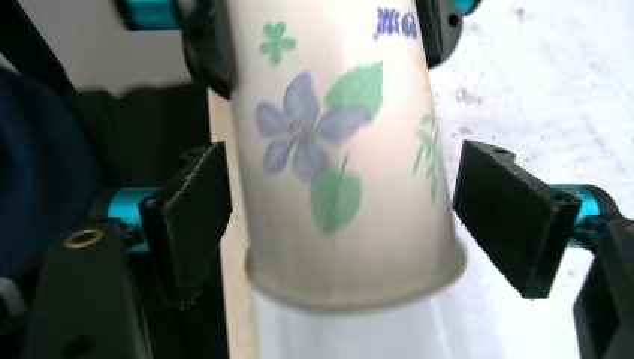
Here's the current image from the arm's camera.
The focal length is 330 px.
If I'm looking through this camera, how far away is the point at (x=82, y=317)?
4.7 centimetres
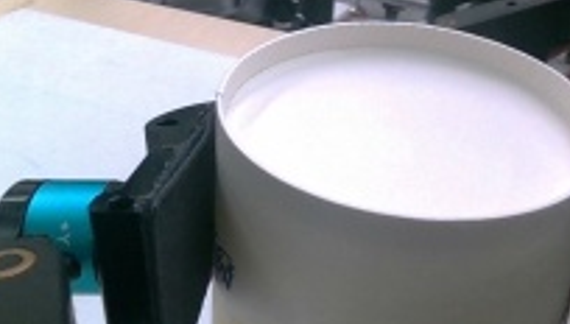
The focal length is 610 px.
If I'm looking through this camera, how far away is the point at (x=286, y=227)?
7.9 centimetres
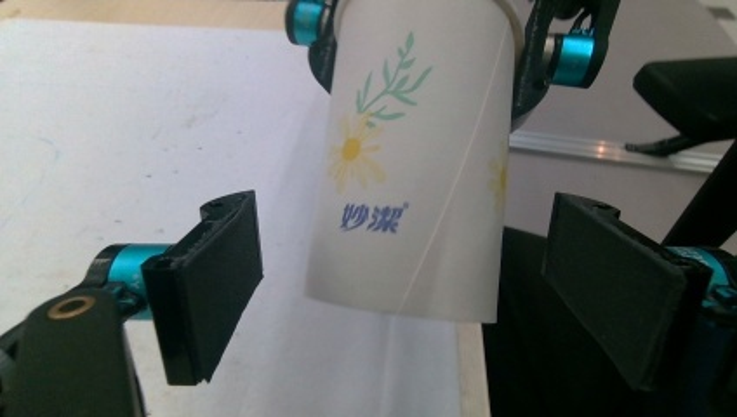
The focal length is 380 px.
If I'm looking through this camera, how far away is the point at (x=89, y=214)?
25.9 centimetres
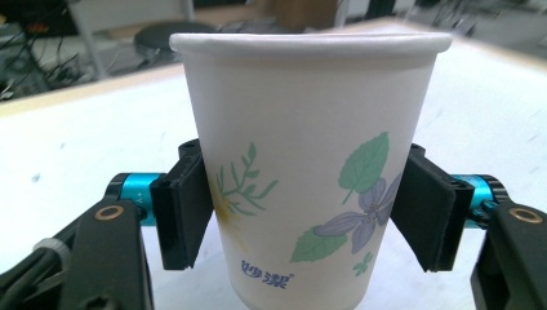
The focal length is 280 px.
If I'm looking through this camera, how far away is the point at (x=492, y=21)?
295.4 centimetres
